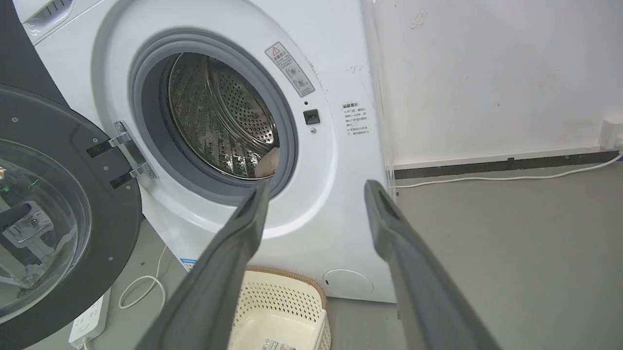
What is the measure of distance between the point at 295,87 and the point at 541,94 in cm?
79.2

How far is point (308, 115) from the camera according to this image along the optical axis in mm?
365

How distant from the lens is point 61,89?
462 mm

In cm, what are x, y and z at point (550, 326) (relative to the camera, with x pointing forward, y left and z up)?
(43.3, -47.3, -30.2)

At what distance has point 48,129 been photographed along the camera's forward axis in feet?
1.298

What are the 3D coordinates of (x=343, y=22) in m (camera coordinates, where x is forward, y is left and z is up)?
(0.273, -0.040, 0.174)

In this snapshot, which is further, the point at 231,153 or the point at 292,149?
the point at 231,153

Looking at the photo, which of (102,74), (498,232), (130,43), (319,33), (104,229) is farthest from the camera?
(498,232)

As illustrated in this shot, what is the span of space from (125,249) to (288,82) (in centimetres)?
49.8

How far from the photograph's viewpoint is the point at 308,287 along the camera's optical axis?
1.659 ft

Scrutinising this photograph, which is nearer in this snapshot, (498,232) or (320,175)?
(320,175)

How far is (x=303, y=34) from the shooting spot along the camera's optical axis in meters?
0.291

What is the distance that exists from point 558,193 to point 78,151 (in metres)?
1.210

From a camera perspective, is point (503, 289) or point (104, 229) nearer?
point (104, 229)

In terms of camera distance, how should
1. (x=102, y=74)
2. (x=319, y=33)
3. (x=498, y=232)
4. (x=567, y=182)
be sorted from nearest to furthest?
(x=319, y=33), (x=102, y=74), (x=498, y=232), (x=567, y=182)

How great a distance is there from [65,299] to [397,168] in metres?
1.002

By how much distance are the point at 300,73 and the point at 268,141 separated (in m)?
0.467

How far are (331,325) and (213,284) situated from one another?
0.598 m

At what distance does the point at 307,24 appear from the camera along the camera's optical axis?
0.929ft

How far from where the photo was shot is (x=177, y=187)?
0.550m

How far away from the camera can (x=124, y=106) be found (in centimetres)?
46.2

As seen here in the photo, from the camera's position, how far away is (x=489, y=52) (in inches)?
26.14

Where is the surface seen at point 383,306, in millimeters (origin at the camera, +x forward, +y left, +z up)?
(562, -178, -320)
